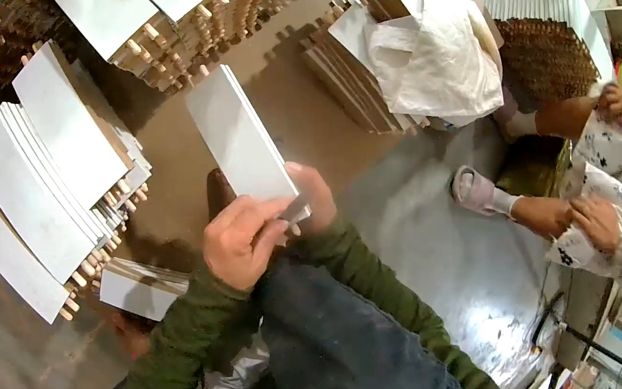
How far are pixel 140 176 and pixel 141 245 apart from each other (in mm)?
204

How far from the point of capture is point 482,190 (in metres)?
0.729

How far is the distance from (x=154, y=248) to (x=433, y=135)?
2.224 feet

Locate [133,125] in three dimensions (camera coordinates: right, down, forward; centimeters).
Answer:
(-28.4, -11.3, 40.0)

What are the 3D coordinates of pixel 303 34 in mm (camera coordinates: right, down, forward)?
(-11, -272, 445)

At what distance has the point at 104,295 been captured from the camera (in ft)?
1.170

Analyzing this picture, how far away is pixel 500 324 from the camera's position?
1.100 metres

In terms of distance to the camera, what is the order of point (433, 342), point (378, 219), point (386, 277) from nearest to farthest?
point (433, 342), point (386, 277), point (378, 219)

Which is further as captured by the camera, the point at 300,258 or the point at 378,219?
the point at 378,219

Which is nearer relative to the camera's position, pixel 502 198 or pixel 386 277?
pixel 386 277

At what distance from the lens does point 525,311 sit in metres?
1.186

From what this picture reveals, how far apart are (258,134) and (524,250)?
4.016 feet

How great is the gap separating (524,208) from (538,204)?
0.039m

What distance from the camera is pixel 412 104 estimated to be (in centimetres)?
35.3

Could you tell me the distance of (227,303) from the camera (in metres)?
0.267

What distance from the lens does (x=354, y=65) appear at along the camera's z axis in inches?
15.60

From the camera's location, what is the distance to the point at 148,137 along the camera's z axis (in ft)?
1.350

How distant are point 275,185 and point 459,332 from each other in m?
1.093

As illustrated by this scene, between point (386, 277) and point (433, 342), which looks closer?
point (433, 342)

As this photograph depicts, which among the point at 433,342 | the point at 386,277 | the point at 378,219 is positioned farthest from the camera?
the point at 378,219

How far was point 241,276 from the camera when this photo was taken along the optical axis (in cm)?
26.6

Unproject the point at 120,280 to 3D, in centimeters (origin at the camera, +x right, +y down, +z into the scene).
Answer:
(-29.7, 13.4, 37.2)

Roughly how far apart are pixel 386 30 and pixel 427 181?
0.495m
